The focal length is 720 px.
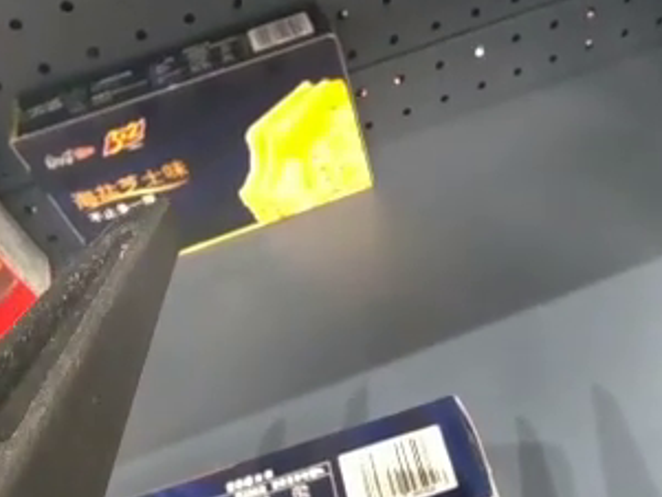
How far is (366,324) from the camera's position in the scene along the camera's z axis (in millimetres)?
366

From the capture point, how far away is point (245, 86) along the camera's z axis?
0.361 metres

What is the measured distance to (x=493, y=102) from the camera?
17.74 inches

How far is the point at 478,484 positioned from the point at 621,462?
13.2cm

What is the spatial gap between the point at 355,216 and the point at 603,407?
0.176 m

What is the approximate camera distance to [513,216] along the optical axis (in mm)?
390

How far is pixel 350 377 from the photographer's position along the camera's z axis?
34.7cm

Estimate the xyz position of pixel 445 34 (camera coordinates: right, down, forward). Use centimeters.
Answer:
(6.6, -12.2, 41.1)

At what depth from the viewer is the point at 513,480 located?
0.296 metres

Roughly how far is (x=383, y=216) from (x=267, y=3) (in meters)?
0.128

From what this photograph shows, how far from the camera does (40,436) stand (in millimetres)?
78

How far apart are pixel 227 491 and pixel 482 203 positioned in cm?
24.7

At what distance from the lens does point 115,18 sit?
1.184 ft

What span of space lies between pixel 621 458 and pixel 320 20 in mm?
247

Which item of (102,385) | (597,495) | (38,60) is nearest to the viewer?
(102,385)

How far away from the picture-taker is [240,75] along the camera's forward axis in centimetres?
35.6

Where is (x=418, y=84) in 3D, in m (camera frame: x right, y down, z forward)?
(0.054, -0.097, 0.430)

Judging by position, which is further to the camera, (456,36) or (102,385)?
(456,36)

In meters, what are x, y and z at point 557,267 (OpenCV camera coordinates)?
(0.117, 0.009, 0.362)

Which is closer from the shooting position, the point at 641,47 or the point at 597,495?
the point at 597,495

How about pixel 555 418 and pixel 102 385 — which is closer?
pixel 102 385

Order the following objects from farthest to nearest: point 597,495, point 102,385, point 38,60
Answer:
1. point 38,60
2. point 597,495
3. point 102,385

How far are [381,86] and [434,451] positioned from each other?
0.897ft
